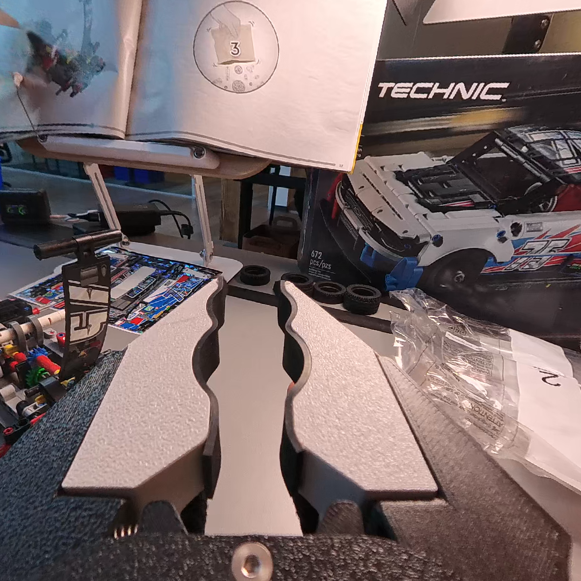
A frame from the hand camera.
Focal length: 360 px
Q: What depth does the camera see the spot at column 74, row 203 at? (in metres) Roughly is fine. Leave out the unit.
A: 3.55
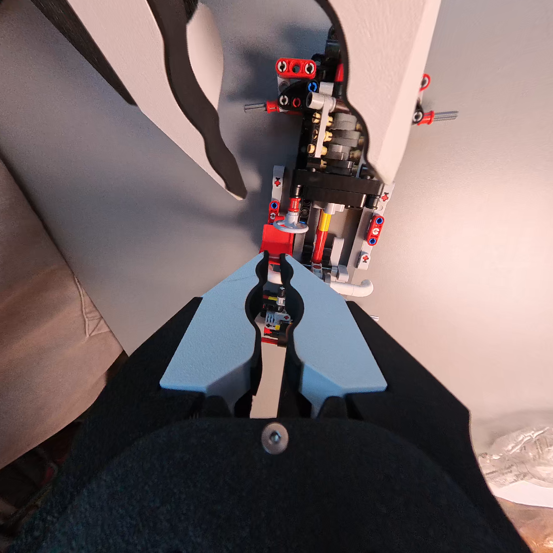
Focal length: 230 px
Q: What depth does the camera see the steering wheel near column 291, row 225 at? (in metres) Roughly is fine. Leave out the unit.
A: 0.15
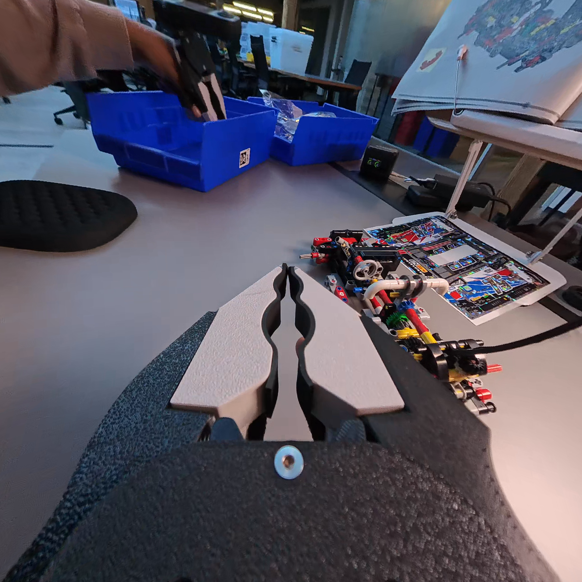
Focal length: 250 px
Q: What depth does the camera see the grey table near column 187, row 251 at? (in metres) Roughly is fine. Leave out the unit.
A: 0.29
